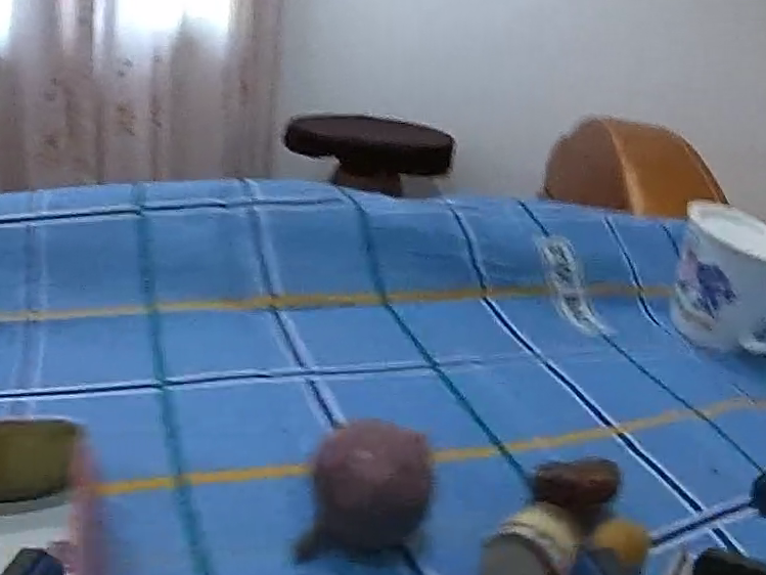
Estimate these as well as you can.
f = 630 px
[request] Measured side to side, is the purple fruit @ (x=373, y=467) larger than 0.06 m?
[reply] No
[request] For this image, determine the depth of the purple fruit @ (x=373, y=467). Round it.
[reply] Roughly 22 cm from the viewpoint.
